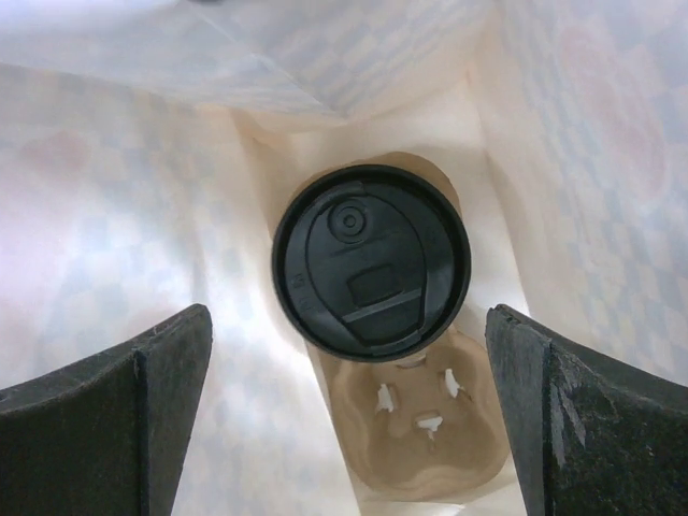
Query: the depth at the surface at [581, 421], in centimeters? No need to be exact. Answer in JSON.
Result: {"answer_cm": 9}
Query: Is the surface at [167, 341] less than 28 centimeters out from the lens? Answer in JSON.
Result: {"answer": true}
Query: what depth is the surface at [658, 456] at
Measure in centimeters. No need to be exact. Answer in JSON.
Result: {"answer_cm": 6}
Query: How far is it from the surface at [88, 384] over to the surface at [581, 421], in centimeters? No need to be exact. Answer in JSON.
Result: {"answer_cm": 9}
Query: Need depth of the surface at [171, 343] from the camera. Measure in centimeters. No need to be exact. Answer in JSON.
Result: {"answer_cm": 12}
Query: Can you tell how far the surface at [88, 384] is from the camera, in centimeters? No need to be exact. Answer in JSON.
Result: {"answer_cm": 8}
